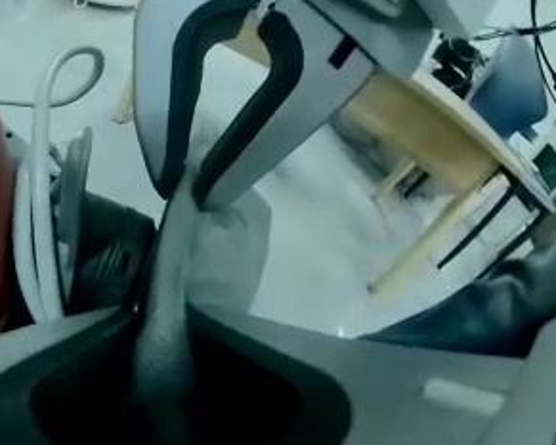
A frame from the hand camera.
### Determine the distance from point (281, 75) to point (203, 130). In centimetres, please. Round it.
84 centimetres.

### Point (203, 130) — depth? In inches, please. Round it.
35 inches.

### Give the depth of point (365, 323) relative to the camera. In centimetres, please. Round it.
76 centimetres.

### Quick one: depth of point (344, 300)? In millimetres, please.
769 millimetres.

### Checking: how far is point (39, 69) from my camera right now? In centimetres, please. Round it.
61 centimetres.

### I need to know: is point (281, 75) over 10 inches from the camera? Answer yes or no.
No.

